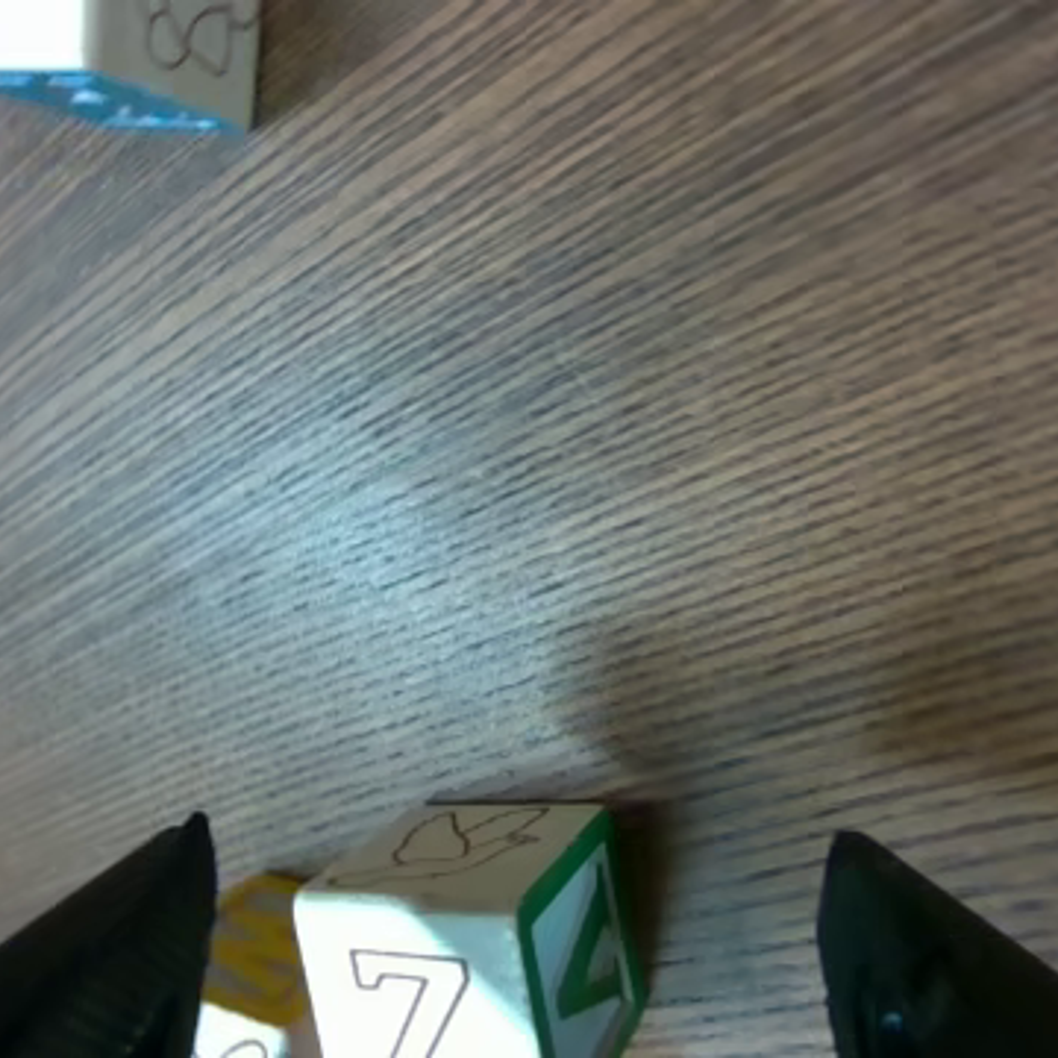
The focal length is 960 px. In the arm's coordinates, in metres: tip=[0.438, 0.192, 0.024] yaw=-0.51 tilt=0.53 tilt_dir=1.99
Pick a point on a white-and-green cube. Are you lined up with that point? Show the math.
White-and-green cube: pixel (462, 924)
Spot straight below the gripper: (622, 766)
Offset right in the picture ≈ -0.008 m
Offset up in the picture ≈ -0.008 m
Picture right, in the arm's axes = (cos(yaw), sin(yaw)) = (cos(-0.51), sin(-0.51)) = (0.873, -0.488)
Picture up, in the arm's axes = (-sin(yaw), cos(yaw)) = (0.488, 0.873)
Move = offset right · picture right + offset up · picture up = -0.008 · (0.873, -0.488) + (-0.008) · (0.488, 0.873) = (-0.011, -0.003) m
Goal = tip + move = (0.438, 0.192) + (-0.011, -0.003) = (0.427, 0.189) m
Length of the move = √((-0.011)² + (-0.003)²) = 0.011 m
Lined up (within 0.02 m)? 0.011 < 0.02, so yes
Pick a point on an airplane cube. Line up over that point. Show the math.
Airplane cube: pixel (254, 1000)
Spot straight below the gripper: (622, 766)
Offset right in the picture ≈ -0.041 m
Offset up in the picture ≈ -0.030 m
Picture right, in the arm's axes = (cos(yaw), sin(yaw)) = (cos(-0.51), sin(-0.51)) = (0.873, -0.488)
Picture up, in the arm's axes = (-sin(yaw), cos(yaw)) = (0.488, 0.873)
Move = offset right · picture right + offset up · picture up = -0.041 · (0.873, -0.488) + (-0.030) · (0.488, 0.873) = (-0.050, -0.006) m
Goal = tip + move = (0.438, 0.192) + (-0.050, -0.006) = (0.388, 0.186) m
Length of the move = √((-0.050)² + (-0.006)²) = 0.050 m
Already lined up (within 0.02 m)? 0.050 ≥ 0.02, so no
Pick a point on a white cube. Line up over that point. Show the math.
White cube: pixel (145, 63)
Spot straight below the gripper: (622, 766)
Offset right in the picture ≈ -0.056 m
Offset up in the picture ≈ 0.088 m
Picture right, in the arm's axes = (cos(yaw), sin(yaw)) = (cos(-0.51), sin(-0.51)) = (0.873, -0.488)
Picture up, in the arm's axes = (-sin(yaw), cos(yaw)) = (0.488, 0.873)
Move = offset right · picture right + offset up · picture up = -0.056 · (0.873, -0.488) + 0.088 · (0.488, 0.873) = (-0.006, 0.104) m
Goal = tip + move = (0.438, 0.192) + (-0.006, 0.104) = (0.432, 0.296) m
Length of the move = √((-0.006)² + 0.104²) = 0.104 m
Already lined up (within 0.02 m)? 0.104 ≥ 0.02, so no
